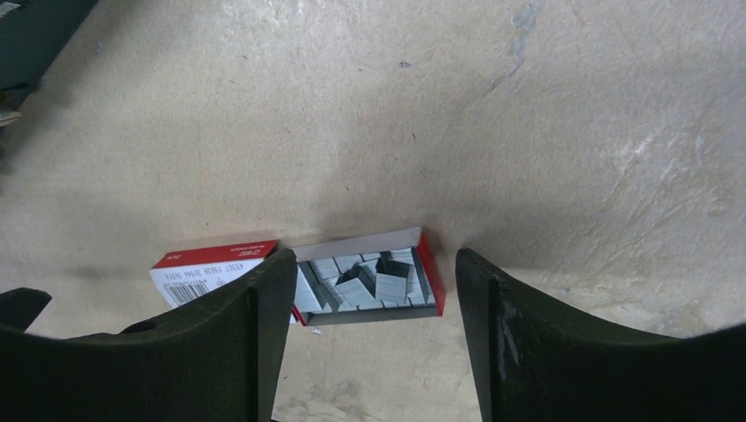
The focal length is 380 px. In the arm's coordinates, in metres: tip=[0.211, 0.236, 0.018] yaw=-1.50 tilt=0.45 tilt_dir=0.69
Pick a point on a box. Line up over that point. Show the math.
Box: pixel (369, 277)
Spot straight below the gripper: (376, 256)
Error right in the image ≈ -0.004 m
Error up in the image ≈ -0.012 m
Image right, in the arm's axes = (cos(yaw), sin(yaw)) = (cos(-1.50), sin(-1.50)) = (0.071, -0.997)
Image up, in the arm's axes = (-sin(yaw), cos(yaw)) = (0.997, 0.071)
Move = error right × image right + error up × image up = -0.004 × (0.071, -0.997) + (-0.012) × (0.997, 0.071) = (-0.012, 0.003) m
Goal = tip + move = (0.211, 0.236) + (-0.012, 0.003) = (0.199, 0.239) m
Distance to move = √((-0.012)² + 0.003²) = 0.012 m
Lined up before the move (within 0.02 m)? 0.012 < 0.02, so yes
